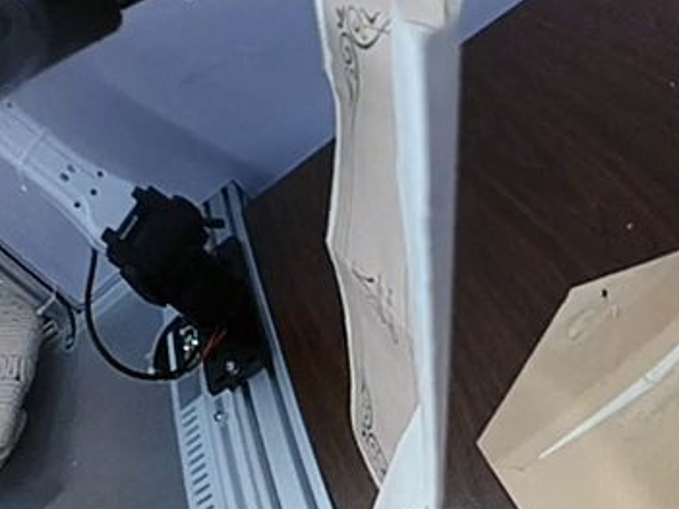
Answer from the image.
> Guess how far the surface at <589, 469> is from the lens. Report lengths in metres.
Approximately 0.353 metres.
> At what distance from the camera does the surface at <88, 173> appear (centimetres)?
Maybe 54.8 centimetres.
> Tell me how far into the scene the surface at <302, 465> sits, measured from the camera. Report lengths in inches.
Approximately 19.2 inches.
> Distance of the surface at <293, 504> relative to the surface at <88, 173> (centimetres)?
32.3 centimetres
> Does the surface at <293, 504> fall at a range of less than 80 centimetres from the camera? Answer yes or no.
yes
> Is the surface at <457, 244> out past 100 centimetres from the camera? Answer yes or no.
no
